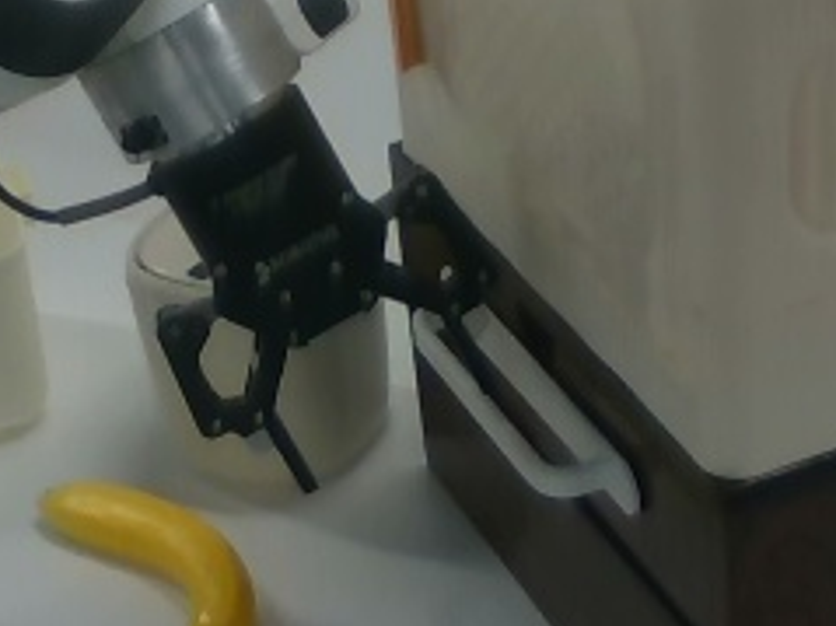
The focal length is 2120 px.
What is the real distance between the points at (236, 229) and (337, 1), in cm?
11.9
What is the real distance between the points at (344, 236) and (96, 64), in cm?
13.3
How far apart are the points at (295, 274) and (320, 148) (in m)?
0.058
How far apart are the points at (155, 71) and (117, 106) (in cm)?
2.6
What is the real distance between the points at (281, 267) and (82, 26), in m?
0.167
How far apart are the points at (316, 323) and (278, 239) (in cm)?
5.3
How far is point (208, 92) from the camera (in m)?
0.868
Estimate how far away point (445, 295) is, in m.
0.932
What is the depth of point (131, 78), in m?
0.868
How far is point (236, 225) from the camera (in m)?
0.892
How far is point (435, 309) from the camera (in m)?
0.933
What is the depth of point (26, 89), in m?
0.808
